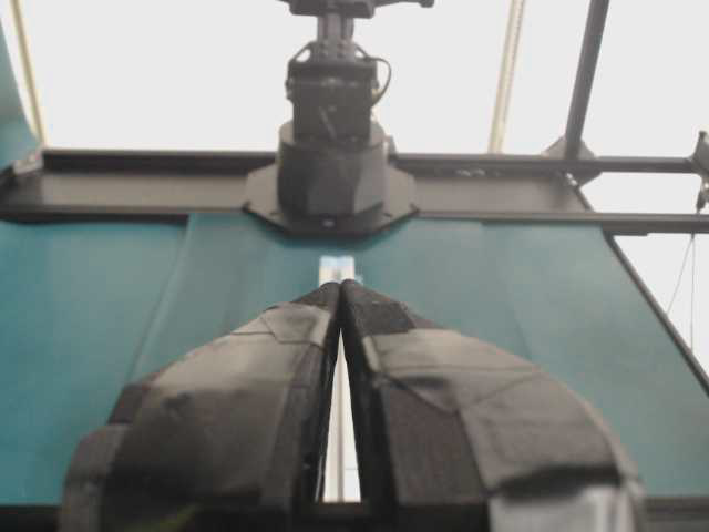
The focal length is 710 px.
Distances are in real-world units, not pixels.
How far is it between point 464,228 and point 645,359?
0.683 ft

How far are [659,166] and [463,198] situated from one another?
263 millimetres

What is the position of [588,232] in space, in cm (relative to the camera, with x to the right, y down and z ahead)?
(23.5, -2.8, 66.8)

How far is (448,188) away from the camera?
2.500 ft

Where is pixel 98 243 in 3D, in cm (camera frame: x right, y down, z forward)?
(-21.6, -1.6, 62.5)

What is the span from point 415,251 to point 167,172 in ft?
1.035

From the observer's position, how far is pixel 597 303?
56.0 centimetres

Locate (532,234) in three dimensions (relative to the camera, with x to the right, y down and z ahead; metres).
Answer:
(0.178, -0.025, 0.659)

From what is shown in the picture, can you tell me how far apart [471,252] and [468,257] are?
1.2cm

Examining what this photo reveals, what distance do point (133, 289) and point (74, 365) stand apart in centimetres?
9.7

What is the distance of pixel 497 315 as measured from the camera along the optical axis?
20.83 inches

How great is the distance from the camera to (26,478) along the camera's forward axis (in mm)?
388

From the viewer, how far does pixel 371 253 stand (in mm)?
605

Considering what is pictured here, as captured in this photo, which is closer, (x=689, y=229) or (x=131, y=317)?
(x=131, y=317)

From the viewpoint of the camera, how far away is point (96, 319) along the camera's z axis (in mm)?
523

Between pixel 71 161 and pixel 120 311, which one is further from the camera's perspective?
pixel 71 161

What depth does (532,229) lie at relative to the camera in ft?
2.186

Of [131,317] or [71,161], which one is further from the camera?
[71,161]

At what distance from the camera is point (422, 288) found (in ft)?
1.829

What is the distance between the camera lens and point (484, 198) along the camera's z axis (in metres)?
0.740

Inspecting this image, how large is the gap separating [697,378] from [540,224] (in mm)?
233
